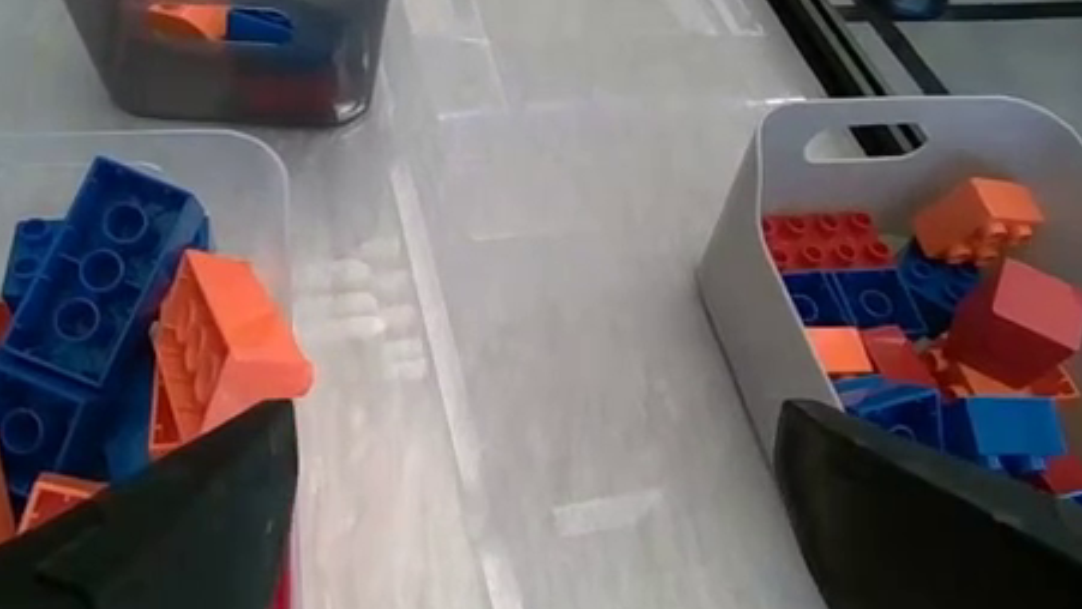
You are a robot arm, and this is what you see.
Suppose the blue block at column 133, row 226 got nudged directly away from the red block at column 1018, row 324. Would it move to the left or right in the image?
left
Would the red block at column 1018, row 324 be cut away before the middle if you cropped the photo bit by bit from its left side?
no
Starting a slow upward pan at the bottom of the picture, which would a viewer see before the other: the red block at column 1018, row 324 or the blue block at column 133, row 226?
the red block
